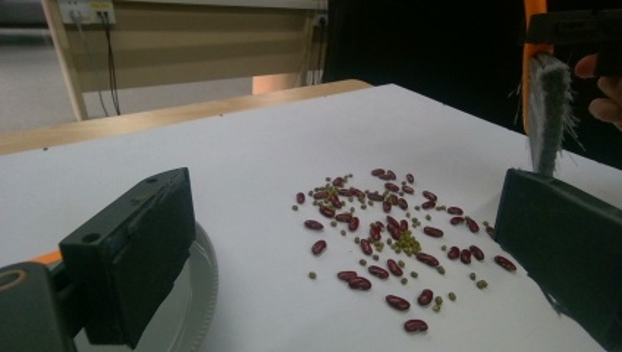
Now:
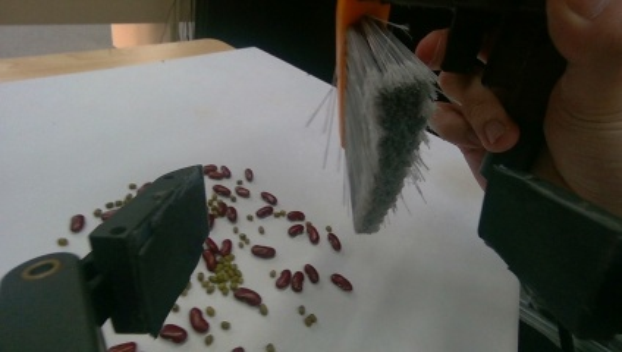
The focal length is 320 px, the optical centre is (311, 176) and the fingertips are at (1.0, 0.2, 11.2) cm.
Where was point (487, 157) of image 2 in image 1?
out of view
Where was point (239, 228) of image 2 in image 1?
[411, 214]
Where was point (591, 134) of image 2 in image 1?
out of view
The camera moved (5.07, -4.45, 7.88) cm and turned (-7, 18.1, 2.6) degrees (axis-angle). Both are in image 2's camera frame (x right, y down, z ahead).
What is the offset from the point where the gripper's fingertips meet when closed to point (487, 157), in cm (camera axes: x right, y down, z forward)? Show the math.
In image 1: out of view, so can't triangulate
Depth by eye ≈ 17.4 cm
Right of the camera = (x - centre x) * depth / focal length = (487 - 311) * 17.4 / 320 = 9.6 cm
Down from the camera = (y - centre y) * depth / focal length = (157 - 176) * 17.4 / 320 = -1.0 cm
Offset = (right, down, depth) - fingertips = (9.6, -1.0, 17.4) - (1.0, 0.2, 11.2) = (8.6, -1.2, 6.2) cm
Between the fingers? no
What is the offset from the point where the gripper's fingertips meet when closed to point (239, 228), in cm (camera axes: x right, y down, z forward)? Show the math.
In image 1: (411, 214)
Lens distortion: small
Corrected for the turn = (411, 214) rotated by (7, -18.1, -2.6) degrees = (307, 171)
Parallax in x = 307 - 239 = 68 px
Pixels from centre = 307 - 311 = -4 px
Depth = (focal length * move right - pixels from centre * move ahead) / parallax = (320 * 5.07 - (-4) * 7.88) / 68 = (1622.4 - (-31.52)) / 68 = 1653.92 / 68 = 24.3 cm
Right of the camera = (x - centre x) * depth / focal length = (239 - 311) * 24.3 / 320 = -5.5 cm
Down from the camera = (y - centre y) * depth / focal length = (228 - 176) * 24.3 / 320 = 3.9 cm
Offset = (right, down, depth) - fingertips = (-5.5, 3.9, 24.3) - (1.0, 0.2, 11.2) = (-6.5, 3.7, 13.1) cm
Between the fingers? no
